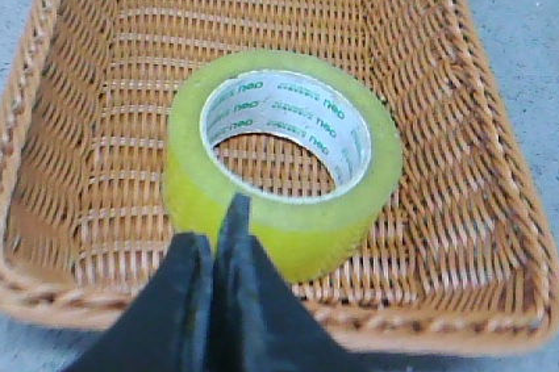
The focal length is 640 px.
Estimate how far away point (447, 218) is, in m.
0.319
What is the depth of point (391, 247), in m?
0.326
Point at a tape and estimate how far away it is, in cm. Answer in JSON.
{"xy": [280, 93], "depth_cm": 33.3}
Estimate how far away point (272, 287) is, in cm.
9.5
